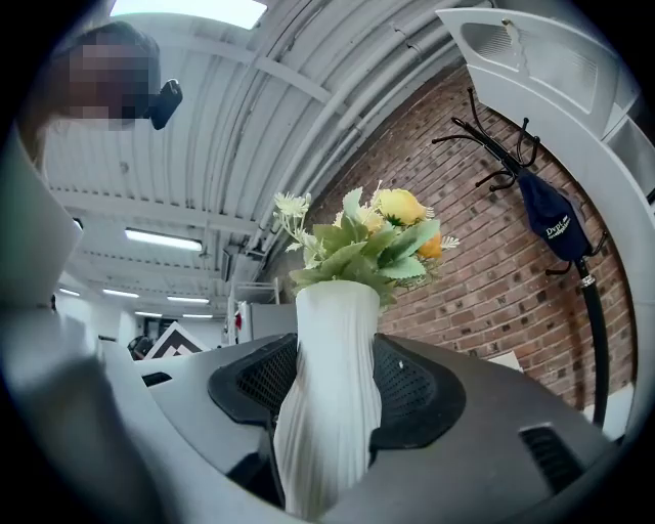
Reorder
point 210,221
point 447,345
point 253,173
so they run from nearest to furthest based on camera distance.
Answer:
point 447,345 → point 253,173 → point 210,221

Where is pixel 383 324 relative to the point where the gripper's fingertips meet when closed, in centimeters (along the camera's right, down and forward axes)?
(31.0, 32.7, 75.4)

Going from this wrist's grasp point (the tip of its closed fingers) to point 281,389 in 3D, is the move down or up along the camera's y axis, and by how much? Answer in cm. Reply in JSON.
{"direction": "down", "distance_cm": 2.2}

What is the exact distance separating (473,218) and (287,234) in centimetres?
210.6

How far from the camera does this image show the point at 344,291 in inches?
3.79

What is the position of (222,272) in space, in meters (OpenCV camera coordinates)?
(-2.232, 0.231, 2.748)

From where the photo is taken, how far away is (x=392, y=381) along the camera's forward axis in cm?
6.7

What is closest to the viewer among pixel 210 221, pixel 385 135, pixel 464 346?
pixel 464 346

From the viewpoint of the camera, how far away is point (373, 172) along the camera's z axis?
1056 millimetres

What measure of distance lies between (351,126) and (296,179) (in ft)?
2.35

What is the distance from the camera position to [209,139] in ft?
3.41

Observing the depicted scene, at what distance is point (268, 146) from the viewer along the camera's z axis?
1.32 metres

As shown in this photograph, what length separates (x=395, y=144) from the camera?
2.992 ft

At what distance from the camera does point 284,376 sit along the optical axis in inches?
3.03

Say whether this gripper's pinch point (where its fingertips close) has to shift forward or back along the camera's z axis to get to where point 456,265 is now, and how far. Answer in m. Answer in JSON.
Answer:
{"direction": "forward", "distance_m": 0.491}

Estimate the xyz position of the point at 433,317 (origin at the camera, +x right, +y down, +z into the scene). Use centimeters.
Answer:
(48.9, 27.4, 64.8)

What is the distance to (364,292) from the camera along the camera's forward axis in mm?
98

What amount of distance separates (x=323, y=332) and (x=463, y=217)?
2.736ft

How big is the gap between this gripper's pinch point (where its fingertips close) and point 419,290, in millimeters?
775

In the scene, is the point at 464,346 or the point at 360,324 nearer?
the point at 360,324

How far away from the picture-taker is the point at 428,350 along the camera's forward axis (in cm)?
6.3

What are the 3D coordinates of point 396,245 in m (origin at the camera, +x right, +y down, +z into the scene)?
(0.042, -0.011, 0.098)

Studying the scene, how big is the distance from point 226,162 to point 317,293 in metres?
2.00

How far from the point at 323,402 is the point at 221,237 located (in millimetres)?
2929

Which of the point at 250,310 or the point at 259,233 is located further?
the point at 259,233

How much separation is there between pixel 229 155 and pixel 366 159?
55.17 inches

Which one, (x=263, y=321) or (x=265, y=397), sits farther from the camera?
(x=263, y=321)
